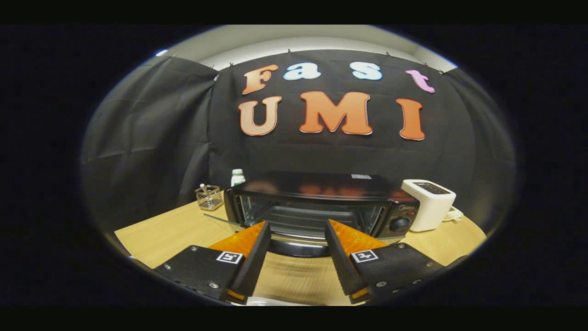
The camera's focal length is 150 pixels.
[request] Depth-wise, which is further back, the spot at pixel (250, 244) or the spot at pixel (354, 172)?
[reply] Probably the spot at pixel (354, 172).
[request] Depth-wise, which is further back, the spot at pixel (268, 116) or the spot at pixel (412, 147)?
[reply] Probably the spot at pixel (268, 116).
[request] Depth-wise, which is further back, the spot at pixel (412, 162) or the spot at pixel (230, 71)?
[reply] Probably the spot at pixel (230, 71).
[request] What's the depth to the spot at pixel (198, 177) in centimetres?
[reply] The spot at pixel (198, 177) sits about 98.2 cm away.
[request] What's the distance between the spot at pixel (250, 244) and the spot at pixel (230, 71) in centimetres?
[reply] Roughly 130.6 cm in a straight line.
